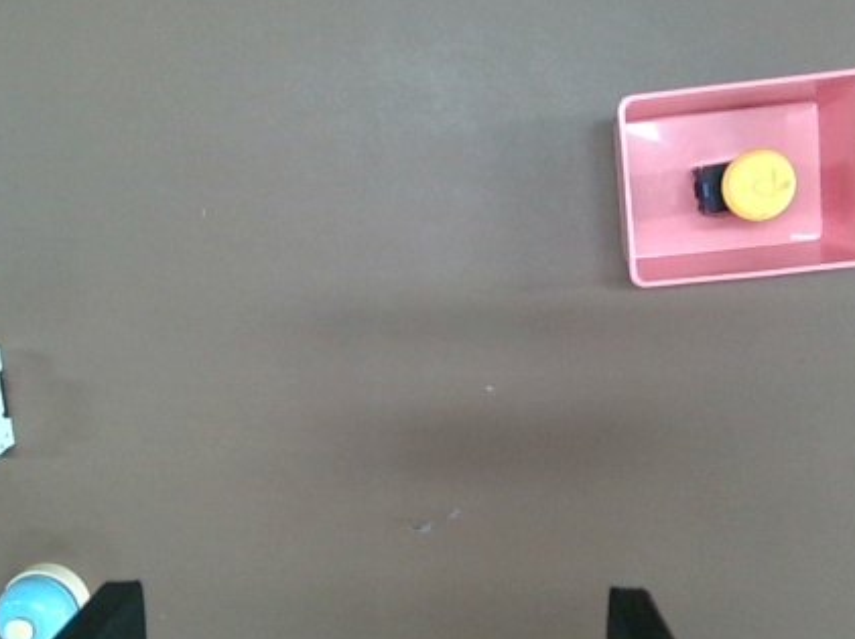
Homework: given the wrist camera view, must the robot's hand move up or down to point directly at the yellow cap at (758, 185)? up
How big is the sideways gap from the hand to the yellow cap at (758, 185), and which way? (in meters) right 0.192 metres
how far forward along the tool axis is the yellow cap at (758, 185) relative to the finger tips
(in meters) 0.280 metres
